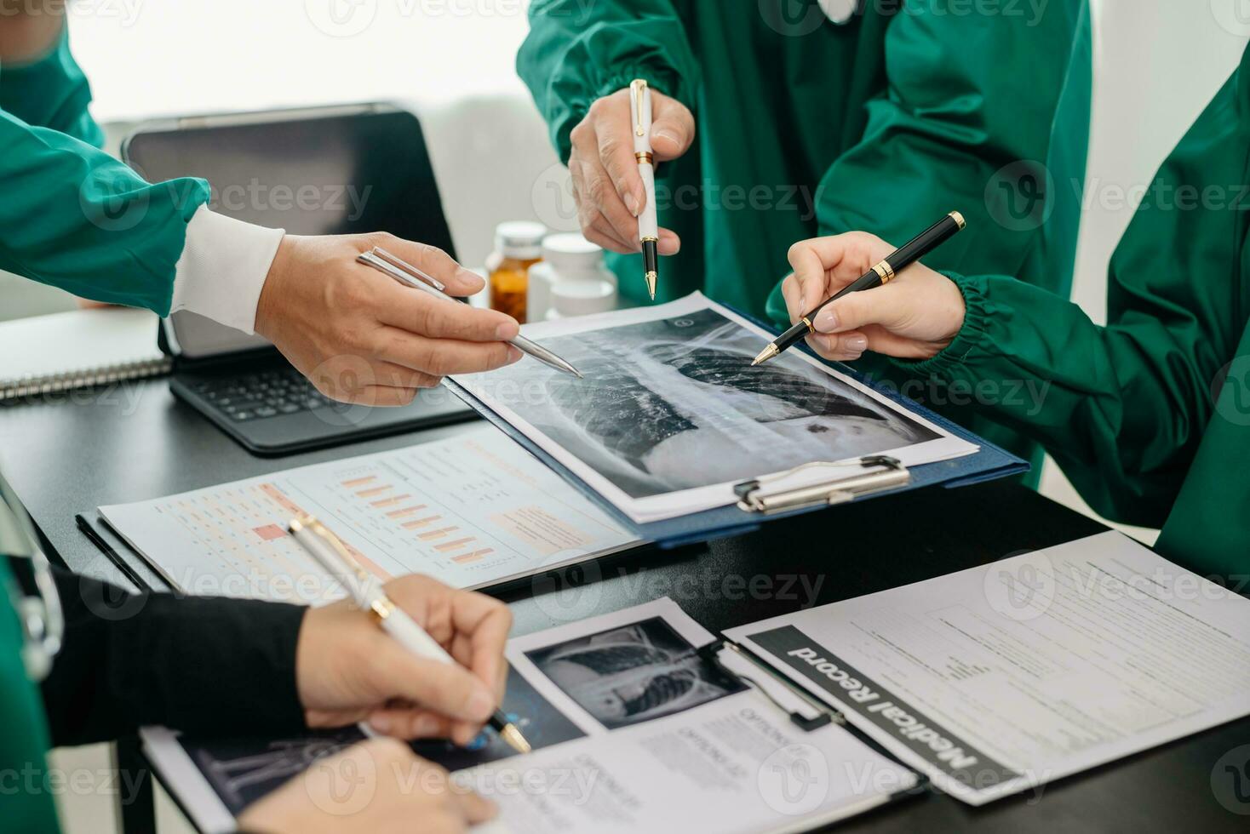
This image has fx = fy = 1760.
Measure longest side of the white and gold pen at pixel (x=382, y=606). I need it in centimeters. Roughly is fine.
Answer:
Approx. 14 centimeters
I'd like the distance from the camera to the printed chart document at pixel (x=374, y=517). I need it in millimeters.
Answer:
Approx. 937 millimeters
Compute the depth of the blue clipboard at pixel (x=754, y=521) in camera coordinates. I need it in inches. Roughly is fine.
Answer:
Approx. 31 inches
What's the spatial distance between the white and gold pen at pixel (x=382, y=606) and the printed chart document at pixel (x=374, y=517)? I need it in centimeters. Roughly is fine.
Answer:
Approx. 20 centimeters
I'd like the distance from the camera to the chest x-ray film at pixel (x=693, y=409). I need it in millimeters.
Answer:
Approx. 897 millimeters
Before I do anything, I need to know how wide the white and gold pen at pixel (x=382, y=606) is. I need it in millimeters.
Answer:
Approx. 10 millimeters
